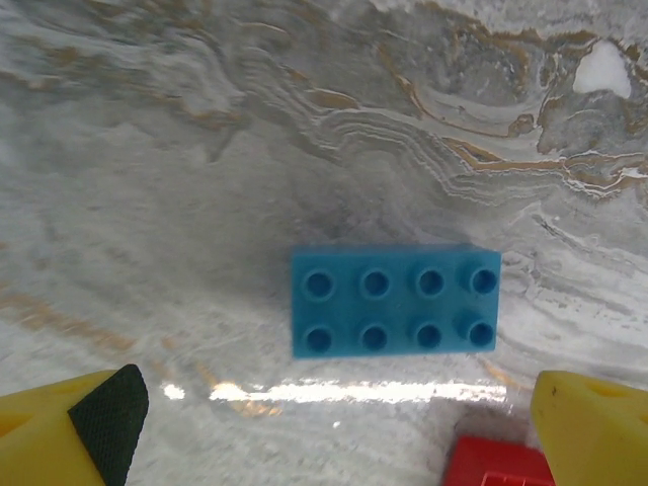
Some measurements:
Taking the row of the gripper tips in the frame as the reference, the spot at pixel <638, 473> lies below it.
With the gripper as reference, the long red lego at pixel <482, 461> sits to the right.
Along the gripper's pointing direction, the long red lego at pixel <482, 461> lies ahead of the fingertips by 0.018 metres.
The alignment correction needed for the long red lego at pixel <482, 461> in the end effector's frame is 0.049 metres right and 0.049 metres down.
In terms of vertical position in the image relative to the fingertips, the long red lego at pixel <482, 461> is further down.
